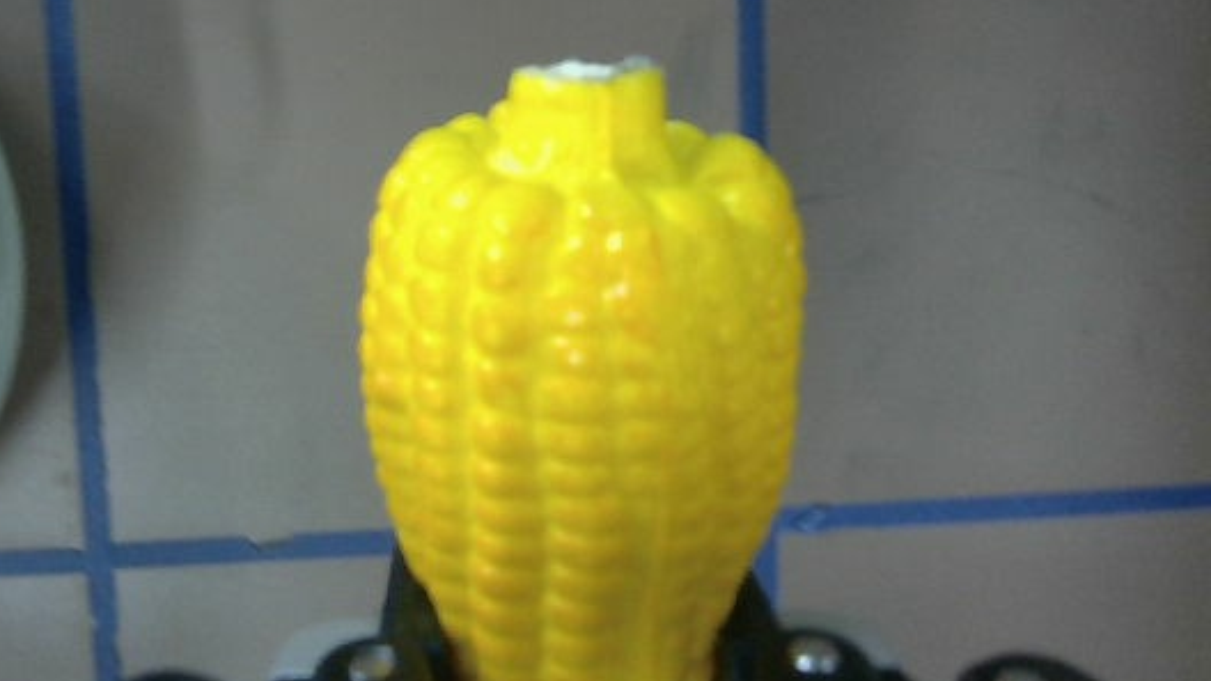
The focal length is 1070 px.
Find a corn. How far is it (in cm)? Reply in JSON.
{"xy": [581, 310], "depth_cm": 9.9}
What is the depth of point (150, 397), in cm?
38.0
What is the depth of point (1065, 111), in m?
0.384
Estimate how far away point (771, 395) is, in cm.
10.8
